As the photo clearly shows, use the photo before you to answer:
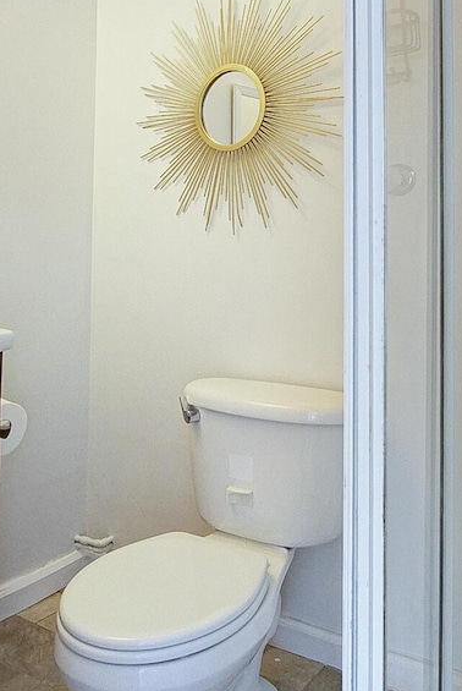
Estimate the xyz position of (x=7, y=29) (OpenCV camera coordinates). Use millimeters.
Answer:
(-662, -934, 2041)

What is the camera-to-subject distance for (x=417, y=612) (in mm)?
1192

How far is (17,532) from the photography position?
2.24 meters

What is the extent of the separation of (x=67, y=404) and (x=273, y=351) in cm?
76

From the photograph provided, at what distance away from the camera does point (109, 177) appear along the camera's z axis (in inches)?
91.7

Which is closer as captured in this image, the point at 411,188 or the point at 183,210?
the point at 411,188

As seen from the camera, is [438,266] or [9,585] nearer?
[438,266]

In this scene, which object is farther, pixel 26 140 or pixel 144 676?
pixel 26 140

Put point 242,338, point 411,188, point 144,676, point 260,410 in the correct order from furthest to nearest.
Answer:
point 242,338, point 260,410, point 144,676, point 411,188

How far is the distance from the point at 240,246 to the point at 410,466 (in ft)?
3.51

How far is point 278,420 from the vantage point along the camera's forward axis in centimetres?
171

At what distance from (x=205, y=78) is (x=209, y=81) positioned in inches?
0.9

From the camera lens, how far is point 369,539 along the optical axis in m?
0.96

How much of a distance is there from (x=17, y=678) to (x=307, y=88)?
1.71 meters

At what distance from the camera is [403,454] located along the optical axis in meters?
1.10

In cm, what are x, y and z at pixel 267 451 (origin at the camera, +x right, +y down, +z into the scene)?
(9, 25, 175)

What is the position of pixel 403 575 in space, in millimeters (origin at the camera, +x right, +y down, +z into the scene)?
(264, 346, 1107)

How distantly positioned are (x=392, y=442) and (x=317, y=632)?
3.85 ft

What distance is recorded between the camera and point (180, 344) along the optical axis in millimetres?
2216

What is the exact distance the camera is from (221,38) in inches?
79.1

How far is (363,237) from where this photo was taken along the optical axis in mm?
916

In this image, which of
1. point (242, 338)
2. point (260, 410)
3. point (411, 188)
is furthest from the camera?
point (242, 338)

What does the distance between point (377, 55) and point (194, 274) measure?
1311 millimetres
